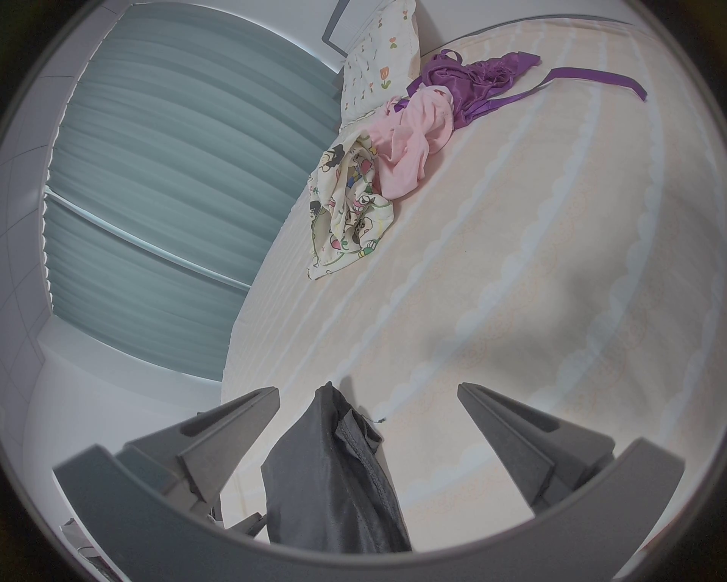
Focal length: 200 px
camera proximity the surface at (393,172) vs the surface at (265,154):
surface at (393,172)
the surface at (286,255) depth (cm):
68.7
the surface at (204,252) depth (from camera) (cm):
128.7
